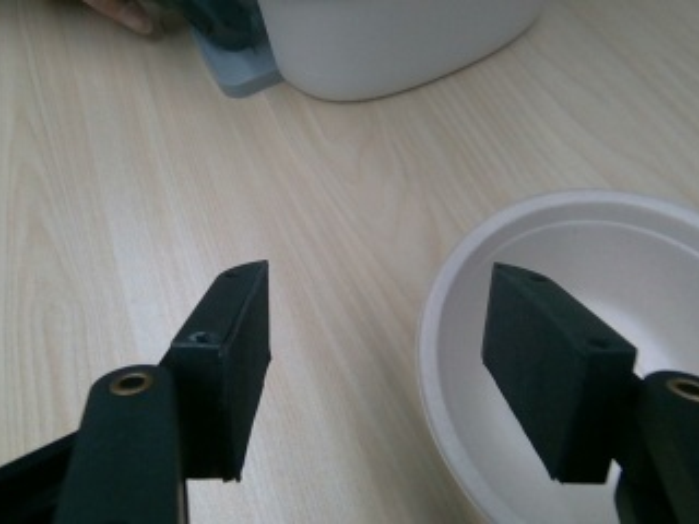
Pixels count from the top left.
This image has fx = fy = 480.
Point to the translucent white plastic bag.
not visible
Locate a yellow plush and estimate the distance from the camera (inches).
can't see any yellow plush
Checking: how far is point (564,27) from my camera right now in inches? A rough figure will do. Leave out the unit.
11
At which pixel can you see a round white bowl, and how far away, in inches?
(636,328), 8 inches
